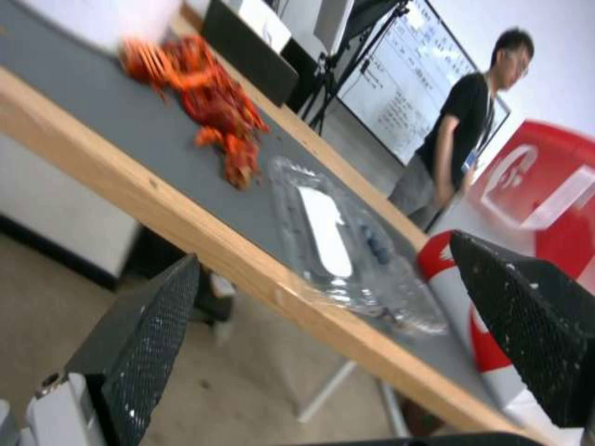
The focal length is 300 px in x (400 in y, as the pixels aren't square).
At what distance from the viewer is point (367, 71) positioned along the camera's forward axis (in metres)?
2.574

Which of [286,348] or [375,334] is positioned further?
[286,348]

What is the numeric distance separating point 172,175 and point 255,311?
4.183ft

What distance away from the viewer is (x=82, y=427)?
5.8 centimetres

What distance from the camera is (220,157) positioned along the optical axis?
1.093 feet

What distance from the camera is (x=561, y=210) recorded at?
406 millimetres

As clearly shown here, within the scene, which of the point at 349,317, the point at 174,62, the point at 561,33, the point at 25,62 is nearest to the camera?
the point at 25,62

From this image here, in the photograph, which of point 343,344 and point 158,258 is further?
point 158,258

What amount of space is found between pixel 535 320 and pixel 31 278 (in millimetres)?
1206

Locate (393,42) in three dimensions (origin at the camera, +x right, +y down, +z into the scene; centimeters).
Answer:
(79.8, -113.9, 249.9)

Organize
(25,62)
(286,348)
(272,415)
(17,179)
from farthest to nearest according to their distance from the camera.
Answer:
(286,348) → (272,415) → (17,179) → (25,62)

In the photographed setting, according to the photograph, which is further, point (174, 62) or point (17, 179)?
point (17, 179)

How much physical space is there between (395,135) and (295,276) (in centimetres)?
274.2

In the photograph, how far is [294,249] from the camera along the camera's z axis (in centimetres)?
30.7

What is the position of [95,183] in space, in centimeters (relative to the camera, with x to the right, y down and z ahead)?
(-14.5, -2.2, 21.5)

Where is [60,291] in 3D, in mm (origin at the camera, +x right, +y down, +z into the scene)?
(-746, 158, 937)

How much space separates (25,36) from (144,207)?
0.476 feet

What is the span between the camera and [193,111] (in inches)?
13.62

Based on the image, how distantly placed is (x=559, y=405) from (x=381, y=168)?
3.084 metres

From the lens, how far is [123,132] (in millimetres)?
244

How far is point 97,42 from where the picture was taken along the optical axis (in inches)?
11.55

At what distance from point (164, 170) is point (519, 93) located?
10.650 ft

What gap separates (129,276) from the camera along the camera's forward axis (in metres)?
1.123
